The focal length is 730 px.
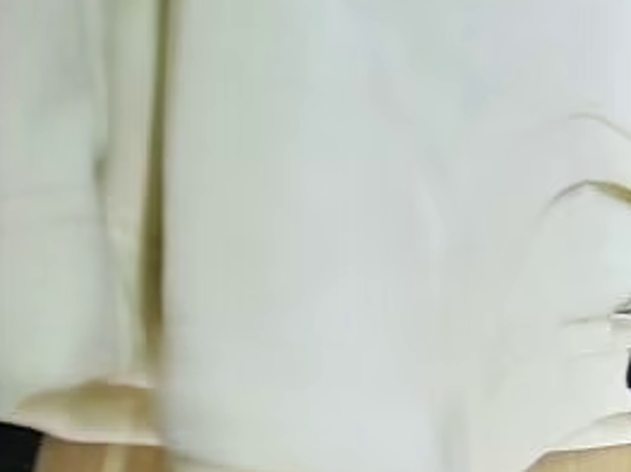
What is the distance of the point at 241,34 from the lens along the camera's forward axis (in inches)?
4.15

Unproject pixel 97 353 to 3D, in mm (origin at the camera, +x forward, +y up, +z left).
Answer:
(83, -14, 25)

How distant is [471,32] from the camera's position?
0.154 meters

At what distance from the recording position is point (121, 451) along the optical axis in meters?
0.105

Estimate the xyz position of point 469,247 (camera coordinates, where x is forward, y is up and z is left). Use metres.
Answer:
(0.150, -0.003, -0.031)

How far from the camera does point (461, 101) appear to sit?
0.149m

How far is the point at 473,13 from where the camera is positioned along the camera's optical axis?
0.156m

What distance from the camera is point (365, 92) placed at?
12.8 centimetres

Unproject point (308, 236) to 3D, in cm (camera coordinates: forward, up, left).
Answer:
(11.4, 0.0, 0.1)

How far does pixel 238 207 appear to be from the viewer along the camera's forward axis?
4.05 inches

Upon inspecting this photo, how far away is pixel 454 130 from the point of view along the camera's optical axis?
0.483ft

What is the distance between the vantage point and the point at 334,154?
0.120 m
